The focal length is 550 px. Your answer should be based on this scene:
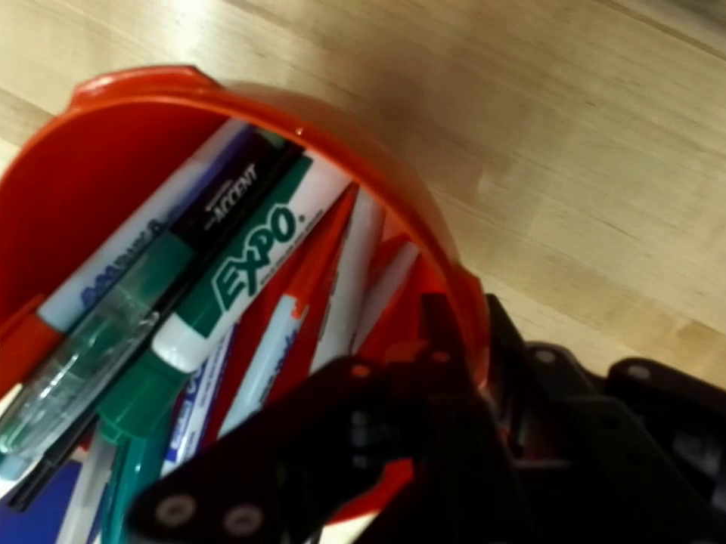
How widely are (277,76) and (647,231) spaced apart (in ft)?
0.54

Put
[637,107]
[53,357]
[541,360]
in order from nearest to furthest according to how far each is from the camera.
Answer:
[541,360]
[53,357]
[637,107]

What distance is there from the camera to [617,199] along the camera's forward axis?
223 millimetres

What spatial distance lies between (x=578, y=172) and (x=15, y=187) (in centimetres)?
19.5

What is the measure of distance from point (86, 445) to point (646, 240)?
21.9cm

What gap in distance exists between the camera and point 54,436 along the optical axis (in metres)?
0.16

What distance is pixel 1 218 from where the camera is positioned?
15.5 cm

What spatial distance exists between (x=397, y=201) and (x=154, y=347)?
82 millimetres

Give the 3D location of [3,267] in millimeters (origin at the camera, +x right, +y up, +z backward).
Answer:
(-106, 1, -164)

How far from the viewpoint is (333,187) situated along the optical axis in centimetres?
17.3

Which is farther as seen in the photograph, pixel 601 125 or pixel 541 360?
pixel 601 125

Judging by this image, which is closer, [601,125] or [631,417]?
[631,417]

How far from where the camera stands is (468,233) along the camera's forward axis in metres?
0.24

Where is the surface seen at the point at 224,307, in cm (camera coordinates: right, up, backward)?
(-4.0, -1.0, -16.0)

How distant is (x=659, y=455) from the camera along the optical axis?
89 millimetres

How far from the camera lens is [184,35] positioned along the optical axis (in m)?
0.23

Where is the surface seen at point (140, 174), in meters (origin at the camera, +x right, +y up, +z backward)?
(-0.073, 0.032, -0.182)

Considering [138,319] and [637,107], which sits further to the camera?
[637,107]

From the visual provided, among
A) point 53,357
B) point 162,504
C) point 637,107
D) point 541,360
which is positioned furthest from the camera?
point 637,107

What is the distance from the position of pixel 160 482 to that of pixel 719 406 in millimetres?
103

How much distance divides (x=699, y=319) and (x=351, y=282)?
163 mm

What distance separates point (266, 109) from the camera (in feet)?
0.42

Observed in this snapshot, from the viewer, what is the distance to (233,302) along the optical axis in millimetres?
161
